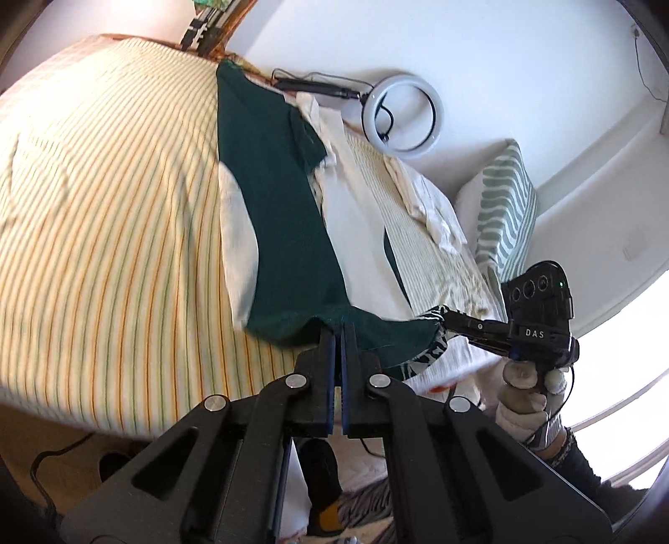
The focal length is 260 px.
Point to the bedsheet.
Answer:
[104,234]

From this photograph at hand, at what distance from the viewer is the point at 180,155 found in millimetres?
201

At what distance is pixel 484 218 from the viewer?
78.9 centimetres

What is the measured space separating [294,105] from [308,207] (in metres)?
0.282

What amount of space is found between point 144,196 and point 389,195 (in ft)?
1.325

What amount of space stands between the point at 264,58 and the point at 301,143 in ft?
1.051

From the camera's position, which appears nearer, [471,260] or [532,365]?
[532,365]

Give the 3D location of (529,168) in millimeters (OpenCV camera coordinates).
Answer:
(887, -439, 861)

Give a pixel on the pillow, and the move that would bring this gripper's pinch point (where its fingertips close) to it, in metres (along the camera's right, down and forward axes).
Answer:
(508,209), offset (0.622, -0.234, 0.619)

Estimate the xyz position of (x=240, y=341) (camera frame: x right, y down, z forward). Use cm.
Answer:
(-6.5, 5.3, 16.4)

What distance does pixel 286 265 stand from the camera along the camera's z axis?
215mm

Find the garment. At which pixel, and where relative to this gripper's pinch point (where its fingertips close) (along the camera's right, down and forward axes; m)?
(276, 217), offset (-0.056, -0.080, 0.107)

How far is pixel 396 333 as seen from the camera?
0.568ft

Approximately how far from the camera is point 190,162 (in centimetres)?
20.6

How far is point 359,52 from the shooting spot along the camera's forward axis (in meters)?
0.443

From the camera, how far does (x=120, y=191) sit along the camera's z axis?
0.145m

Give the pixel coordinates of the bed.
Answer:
(104, 209)

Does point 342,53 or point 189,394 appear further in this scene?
point 342,53

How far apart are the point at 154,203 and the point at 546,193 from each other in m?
1.531

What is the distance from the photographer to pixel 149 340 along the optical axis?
0.122 m

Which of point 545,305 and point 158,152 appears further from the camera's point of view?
point 545,305
